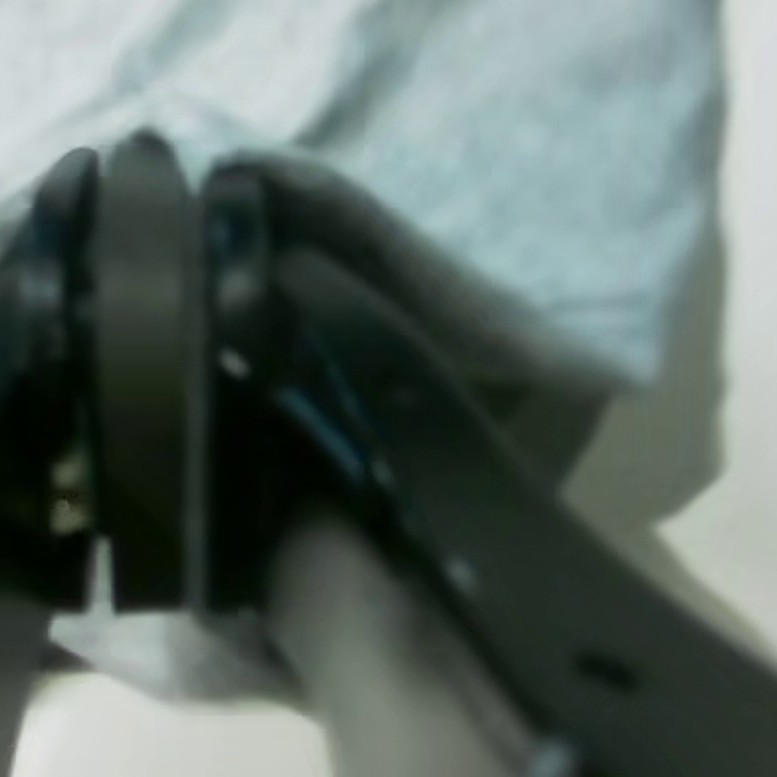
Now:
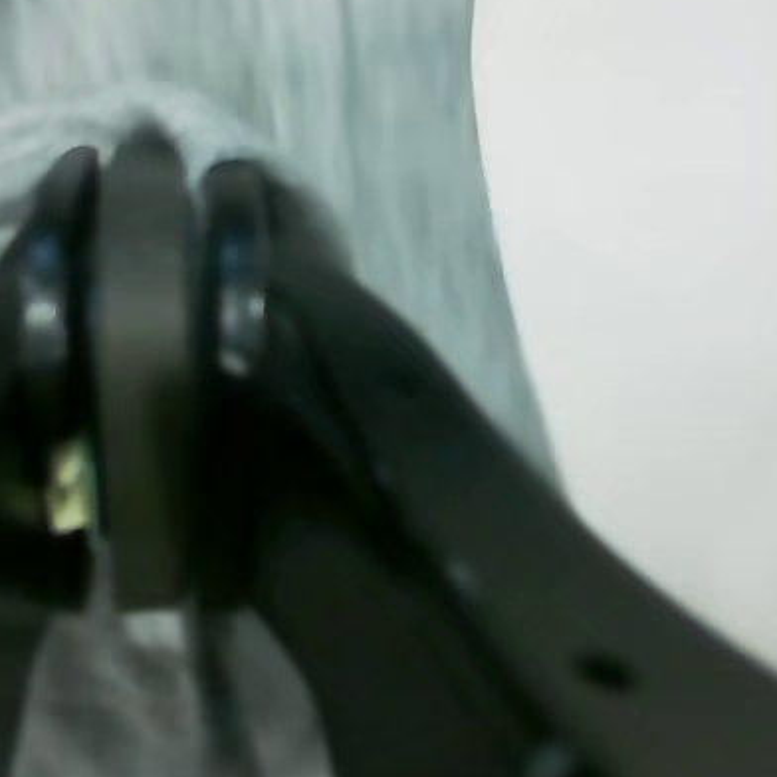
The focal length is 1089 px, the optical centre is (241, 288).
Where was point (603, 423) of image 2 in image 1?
out of view
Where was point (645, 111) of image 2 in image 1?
out of view
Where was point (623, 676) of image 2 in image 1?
on the gripper
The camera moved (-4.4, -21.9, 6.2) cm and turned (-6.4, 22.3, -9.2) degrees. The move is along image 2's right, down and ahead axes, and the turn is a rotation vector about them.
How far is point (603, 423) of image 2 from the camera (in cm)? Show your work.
Match in image 1: out of view, so can't triangulate
Depth by eye: about 14.7 cm
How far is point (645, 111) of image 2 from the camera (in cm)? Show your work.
Match in image 1: out of view, so can't triangulate
Depth by eye: about 14.7 cm
